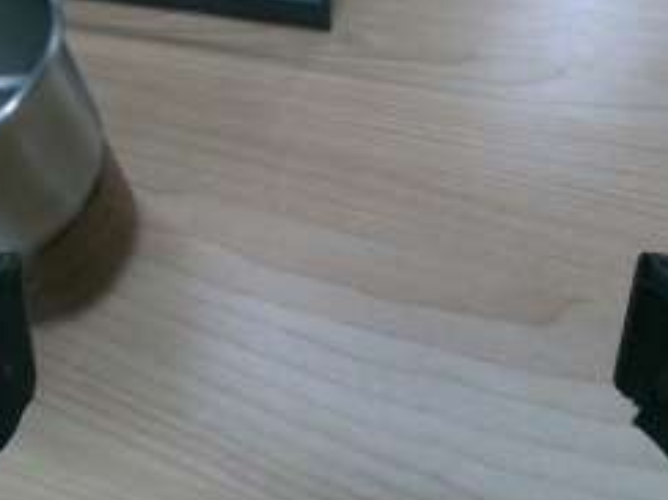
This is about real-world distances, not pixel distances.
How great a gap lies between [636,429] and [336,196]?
0.362 ft

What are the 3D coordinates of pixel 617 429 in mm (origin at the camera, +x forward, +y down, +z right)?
(167, 48, 74)

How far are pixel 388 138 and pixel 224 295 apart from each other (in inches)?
3.29

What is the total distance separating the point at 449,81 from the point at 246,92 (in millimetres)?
79

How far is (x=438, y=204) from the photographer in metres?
0.20

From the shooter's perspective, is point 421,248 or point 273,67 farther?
point 273,67

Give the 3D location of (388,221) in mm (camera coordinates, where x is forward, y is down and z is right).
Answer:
(202, -10, 18)

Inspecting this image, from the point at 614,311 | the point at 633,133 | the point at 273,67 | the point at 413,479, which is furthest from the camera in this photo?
the point at 273,67

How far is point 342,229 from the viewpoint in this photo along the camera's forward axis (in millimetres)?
200

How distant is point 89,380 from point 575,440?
0.452 ft

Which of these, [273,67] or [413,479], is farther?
[273,67]

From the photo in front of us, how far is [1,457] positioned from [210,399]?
0.06m

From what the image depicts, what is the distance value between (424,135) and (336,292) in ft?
0.23

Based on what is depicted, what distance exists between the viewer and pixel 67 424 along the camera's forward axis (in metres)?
0.17

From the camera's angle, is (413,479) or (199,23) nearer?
(413,479)

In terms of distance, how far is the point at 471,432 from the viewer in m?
0.17

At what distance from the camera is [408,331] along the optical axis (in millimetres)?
182

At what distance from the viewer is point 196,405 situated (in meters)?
0.17

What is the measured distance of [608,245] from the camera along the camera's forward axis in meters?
0.20

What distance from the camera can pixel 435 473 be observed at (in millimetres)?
162

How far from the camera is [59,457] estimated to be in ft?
0.54

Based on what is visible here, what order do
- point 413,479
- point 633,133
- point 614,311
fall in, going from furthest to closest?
point 633,133 > point 614,311 > point 413,479

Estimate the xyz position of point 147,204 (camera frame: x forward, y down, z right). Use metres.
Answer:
(0.207, -0.016, -0.067)
